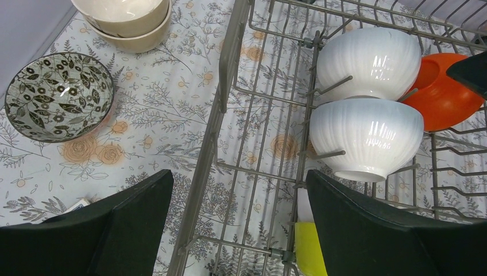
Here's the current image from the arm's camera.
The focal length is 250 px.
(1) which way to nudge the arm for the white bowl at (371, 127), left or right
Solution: right
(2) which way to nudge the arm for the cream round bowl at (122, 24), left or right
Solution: left
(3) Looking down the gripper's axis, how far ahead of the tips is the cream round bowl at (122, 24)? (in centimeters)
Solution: 21.0cm
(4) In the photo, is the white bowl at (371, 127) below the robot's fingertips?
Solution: no
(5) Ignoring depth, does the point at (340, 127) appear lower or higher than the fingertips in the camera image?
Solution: higher
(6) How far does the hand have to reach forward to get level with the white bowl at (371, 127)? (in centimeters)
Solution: 7.7cm
